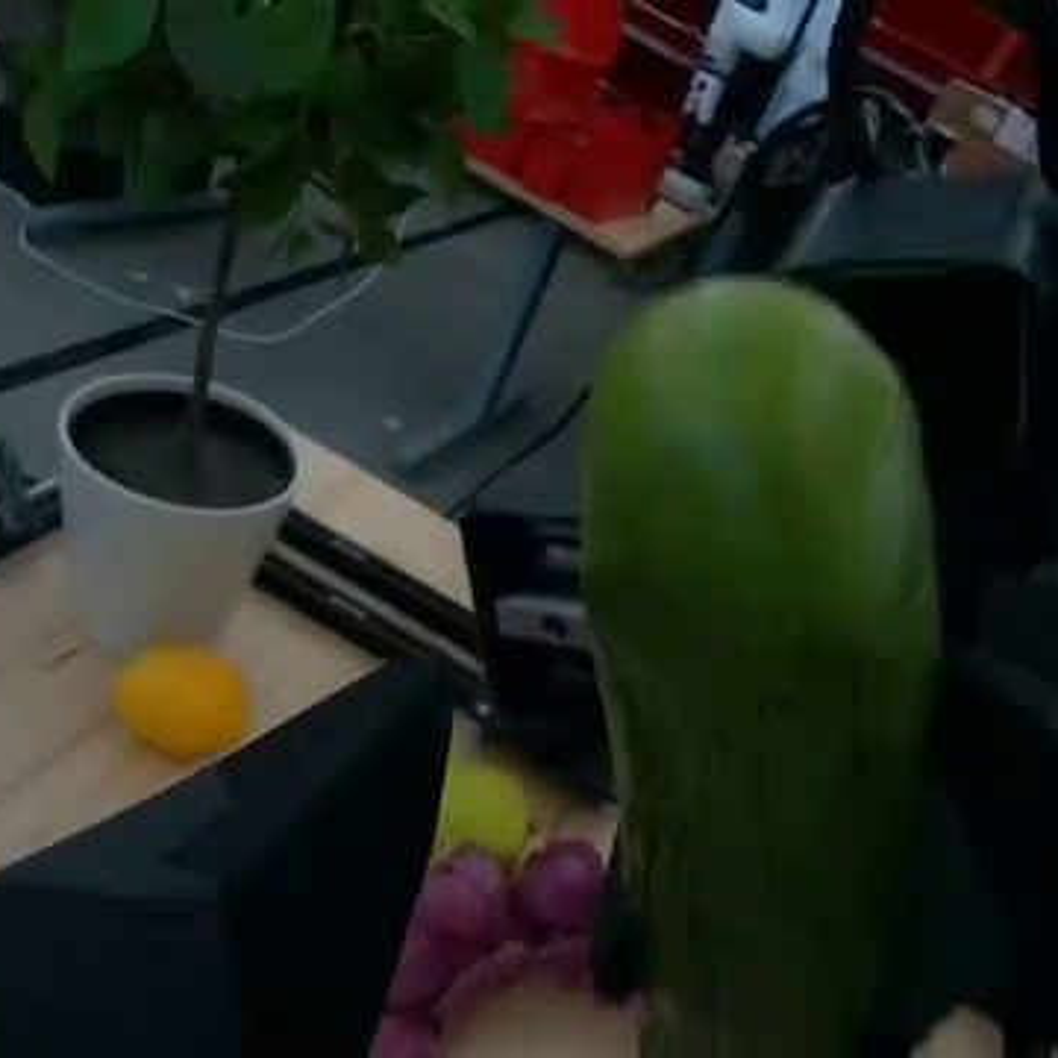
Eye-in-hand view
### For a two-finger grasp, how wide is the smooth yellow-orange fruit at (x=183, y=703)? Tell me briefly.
To fit around the smooth yellow-orange fruit at (x=183, y=703), the fingers should spread 3 in.

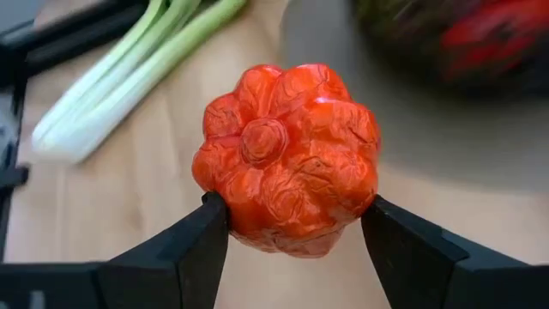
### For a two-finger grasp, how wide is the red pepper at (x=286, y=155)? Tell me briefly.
To fit around the red pepper at (x=286, y=155), the fingers should spread 2 in.

